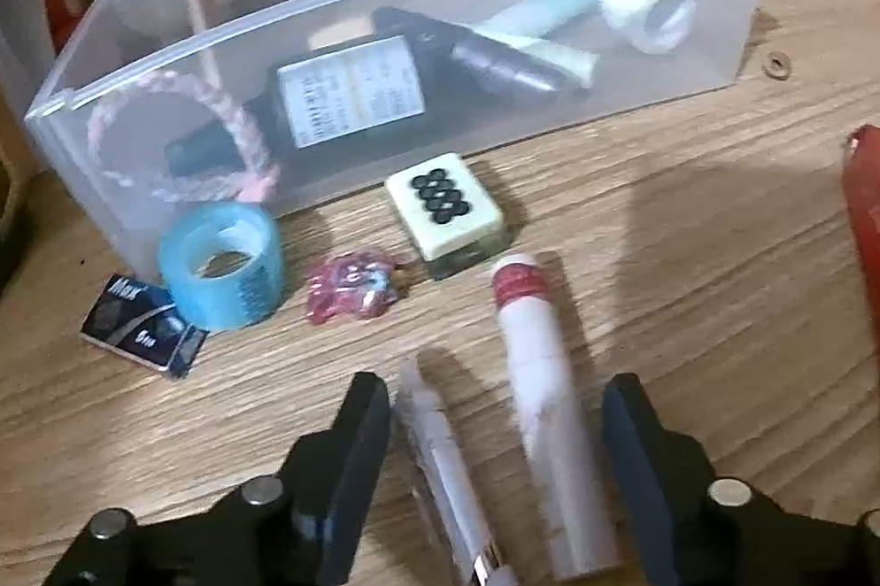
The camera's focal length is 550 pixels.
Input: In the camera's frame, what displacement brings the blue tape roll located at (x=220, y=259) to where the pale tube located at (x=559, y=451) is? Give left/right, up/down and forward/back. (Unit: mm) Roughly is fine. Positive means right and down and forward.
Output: (110, 42, -55)
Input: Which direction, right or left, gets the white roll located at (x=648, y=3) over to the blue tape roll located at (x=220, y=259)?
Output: left
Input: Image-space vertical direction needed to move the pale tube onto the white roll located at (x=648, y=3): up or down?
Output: up
